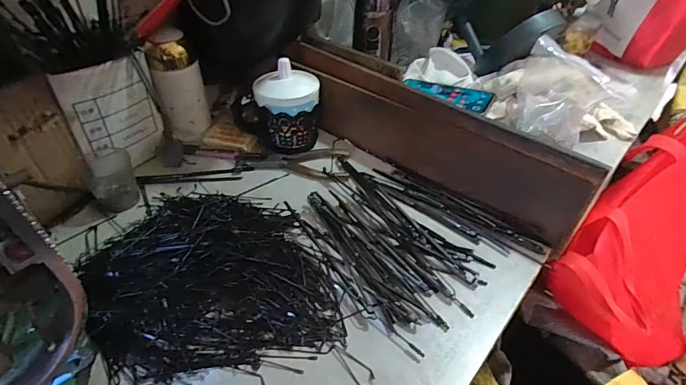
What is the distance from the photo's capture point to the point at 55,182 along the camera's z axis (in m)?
0.498

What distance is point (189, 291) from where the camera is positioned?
0.410 metres

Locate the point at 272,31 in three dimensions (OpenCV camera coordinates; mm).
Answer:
(-107, -243, 595)

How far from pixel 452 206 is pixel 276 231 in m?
0.232

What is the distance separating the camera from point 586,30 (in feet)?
2.942

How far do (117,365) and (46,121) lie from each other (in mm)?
303

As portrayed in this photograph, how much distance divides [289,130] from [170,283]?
27.6cm

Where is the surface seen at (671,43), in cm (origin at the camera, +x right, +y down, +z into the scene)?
(68.7, -31.2, 82.6)

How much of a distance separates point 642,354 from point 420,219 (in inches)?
18.84

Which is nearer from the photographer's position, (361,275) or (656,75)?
(361,275)

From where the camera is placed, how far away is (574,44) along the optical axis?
2.989 ft

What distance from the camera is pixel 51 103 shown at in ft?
1.551

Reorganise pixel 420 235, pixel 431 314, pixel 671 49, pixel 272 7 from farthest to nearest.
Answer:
pixel 671 49
pixel 272 7
pixel 420 235
pixel 431 314

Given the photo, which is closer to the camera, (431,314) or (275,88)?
(431,314)

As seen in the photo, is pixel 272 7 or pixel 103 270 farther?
pixel 272 7

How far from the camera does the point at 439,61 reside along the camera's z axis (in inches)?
29.74

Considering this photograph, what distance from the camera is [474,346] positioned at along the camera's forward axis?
0.384 meters

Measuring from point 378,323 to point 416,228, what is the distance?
13.2 centimetres

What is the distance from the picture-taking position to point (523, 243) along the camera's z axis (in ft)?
1.577

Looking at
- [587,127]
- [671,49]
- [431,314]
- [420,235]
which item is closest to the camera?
[431,314]

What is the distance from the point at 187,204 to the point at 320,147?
22.0 cm

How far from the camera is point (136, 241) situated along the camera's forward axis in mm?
473

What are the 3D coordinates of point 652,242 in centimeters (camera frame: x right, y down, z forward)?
(47.6, 7.7, 60.8)
